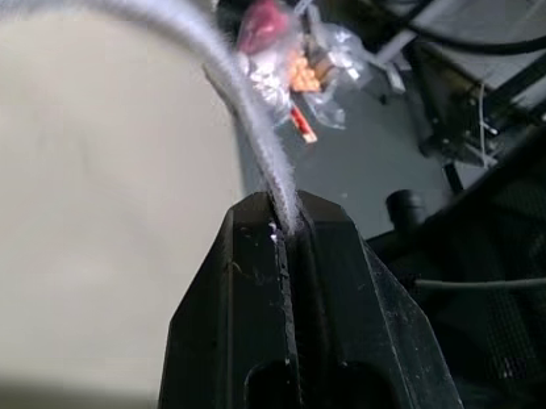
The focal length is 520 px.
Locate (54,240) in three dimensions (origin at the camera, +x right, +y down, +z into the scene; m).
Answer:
(-0.059, 0.010, 0.137)

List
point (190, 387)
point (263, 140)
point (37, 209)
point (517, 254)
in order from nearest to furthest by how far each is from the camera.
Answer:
point (190, 387) → point (263, 140) → point (37, 209) → point (517, 254)

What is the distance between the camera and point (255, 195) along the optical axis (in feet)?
0.289

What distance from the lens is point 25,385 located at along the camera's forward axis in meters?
0.114

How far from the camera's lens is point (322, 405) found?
64 mm

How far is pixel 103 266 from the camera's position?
0.143m

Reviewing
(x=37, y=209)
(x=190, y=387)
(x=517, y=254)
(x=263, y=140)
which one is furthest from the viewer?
(x=517, y=254)

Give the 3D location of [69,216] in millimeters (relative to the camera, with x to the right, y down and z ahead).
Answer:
(-58, 3, 144)

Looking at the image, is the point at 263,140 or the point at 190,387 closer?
the point at 190,387

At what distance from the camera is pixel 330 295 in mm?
67

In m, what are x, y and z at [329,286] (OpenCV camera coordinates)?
(0.007, 0.010, 0.068)

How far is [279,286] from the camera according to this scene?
6.8 cm

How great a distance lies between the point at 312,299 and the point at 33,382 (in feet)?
0.263

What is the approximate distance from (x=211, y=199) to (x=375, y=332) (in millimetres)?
125

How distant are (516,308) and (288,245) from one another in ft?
1.429

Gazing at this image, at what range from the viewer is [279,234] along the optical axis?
0.255 ft

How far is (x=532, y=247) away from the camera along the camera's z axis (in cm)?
46.4

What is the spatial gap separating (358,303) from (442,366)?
0.49 inches

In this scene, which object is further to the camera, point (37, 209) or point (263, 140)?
point (37, 209)

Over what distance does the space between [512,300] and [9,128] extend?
0.434 m

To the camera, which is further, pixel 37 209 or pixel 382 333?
pixel 37 209

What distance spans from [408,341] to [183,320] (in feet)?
0.093

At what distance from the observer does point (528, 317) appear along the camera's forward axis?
1.470 feet
